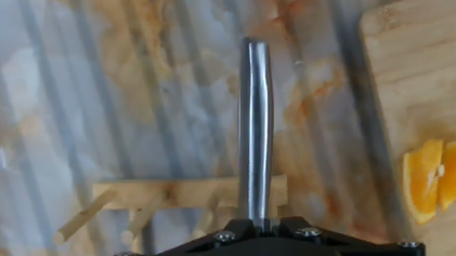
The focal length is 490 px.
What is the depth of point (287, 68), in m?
0.402
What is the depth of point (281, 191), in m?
0.407
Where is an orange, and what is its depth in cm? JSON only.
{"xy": [422, 170], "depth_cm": 36.2}
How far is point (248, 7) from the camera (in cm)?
39.8
